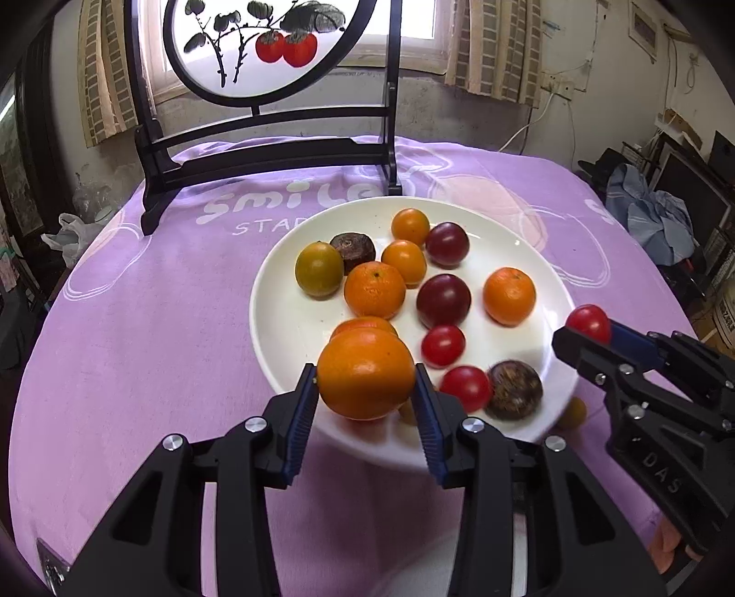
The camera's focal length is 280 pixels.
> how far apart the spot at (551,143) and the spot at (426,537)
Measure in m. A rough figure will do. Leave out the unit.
1.30
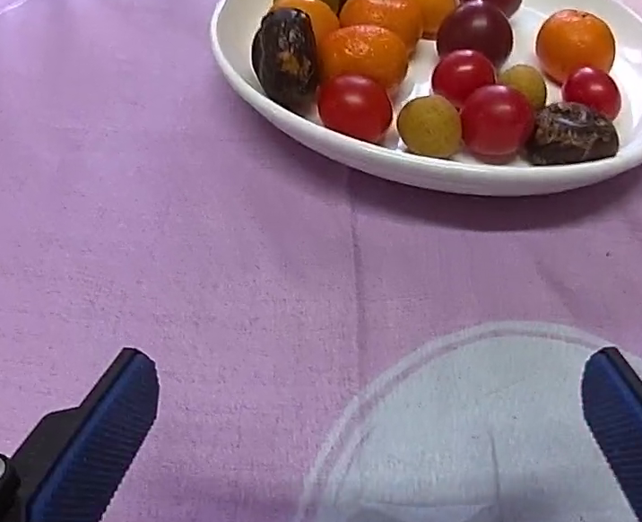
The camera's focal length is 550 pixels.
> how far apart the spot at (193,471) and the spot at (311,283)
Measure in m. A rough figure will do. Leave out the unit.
0.08
